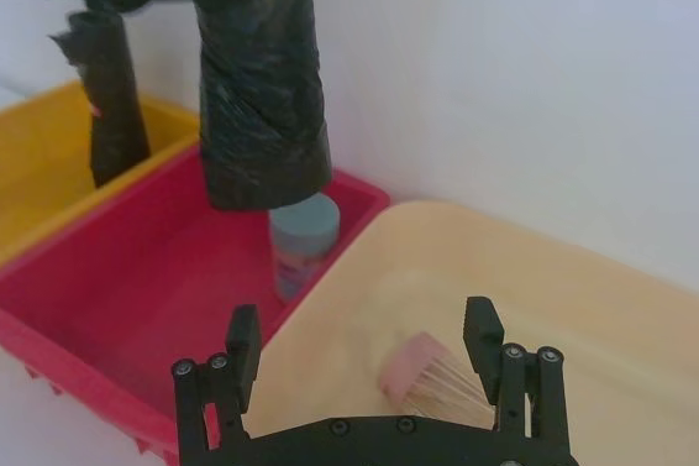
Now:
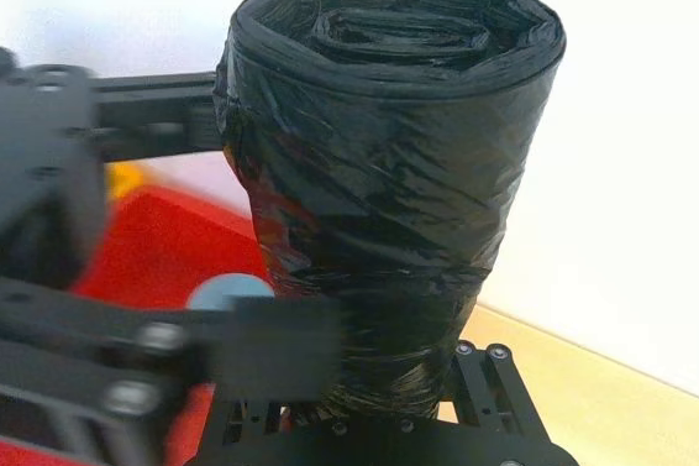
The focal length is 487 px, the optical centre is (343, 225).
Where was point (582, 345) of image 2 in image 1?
[586, 249]
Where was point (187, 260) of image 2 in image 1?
hidden
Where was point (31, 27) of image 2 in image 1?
hidden
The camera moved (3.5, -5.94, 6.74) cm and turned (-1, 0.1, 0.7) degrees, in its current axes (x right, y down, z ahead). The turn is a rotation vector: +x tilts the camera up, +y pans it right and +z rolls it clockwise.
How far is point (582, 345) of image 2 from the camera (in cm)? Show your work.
Same point in image 1: (586, 249)
Lens distortion: small
Corrected for the turn = (586, 249) rotated by (1, -0.1, -0.7) degrees = (585, 238)
Disparity in y = 238 − 345 = -107 px
Pixels from centre = 238 − 225 = 13 px
Depth = (focal length × move down − pixels from centre × move ahead) / disparity = (487 × (-5.94) − 13 × 6.74) / (-107) = (-2892.78 − 87.62) / (-107) = -2980.4 / (-107) = 27.9 cm
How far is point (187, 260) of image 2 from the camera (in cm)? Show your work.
Same point in image 1: hidden, so can't triangulate
Depth ≈ 38.0 cm
